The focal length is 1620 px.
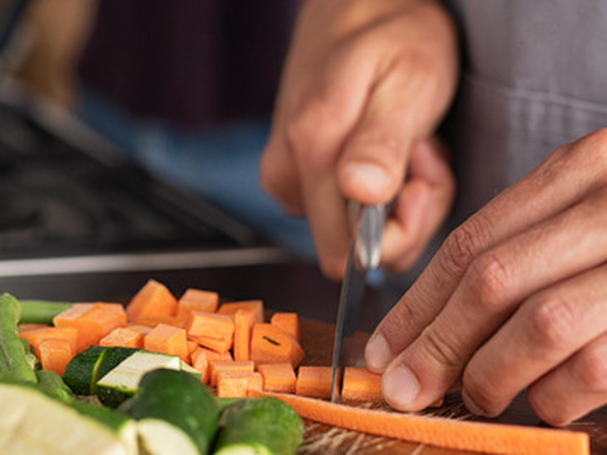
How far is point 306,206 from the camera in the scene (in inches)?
46.2

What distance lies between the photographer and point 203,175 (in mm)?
2067

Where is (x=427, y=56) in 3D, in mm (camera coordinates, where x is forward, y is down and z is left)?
(1206, -126, -90)

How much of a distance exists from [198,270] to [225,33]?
85cm

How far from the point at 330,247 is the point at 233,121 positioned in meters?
0.91

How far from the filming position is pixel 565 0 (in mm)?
1133

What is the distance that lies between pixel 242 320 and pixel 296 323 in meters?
0.07

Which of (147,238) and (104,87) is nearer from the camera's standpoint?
(147,238)

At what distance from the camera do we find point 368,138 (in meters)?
1.09

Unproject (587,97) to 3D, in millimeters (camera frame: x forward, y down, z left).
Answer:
(1139, -89, -192)

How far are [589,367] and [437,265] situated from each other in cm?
10

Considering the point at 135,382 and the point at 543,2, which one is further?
the point at 543,2

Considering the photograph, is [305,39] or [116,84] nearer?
[305,39]

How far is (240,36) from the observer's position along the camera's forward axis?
6.67 ft

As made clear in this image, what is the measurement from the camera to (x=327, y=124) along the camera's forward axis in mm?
1124

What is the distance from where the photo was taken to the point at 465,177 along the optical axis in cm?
125

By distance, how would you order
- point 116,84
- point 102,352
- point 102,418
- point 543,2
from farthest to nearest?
point 116,84 → point 543,2 → point 102,352 → point 102,418

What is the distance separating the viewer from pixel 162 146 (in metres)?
2.12

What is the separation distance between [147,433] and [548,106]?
0.53 meters

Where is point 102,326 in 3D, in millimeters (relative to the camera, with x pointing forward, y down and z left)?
(915, 57, 113)

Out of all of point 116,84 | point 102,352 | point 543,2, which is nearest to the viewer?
point 102,352

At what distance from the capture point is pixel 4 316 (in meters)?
0.89

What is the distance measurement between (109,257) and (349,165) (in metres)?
0.29
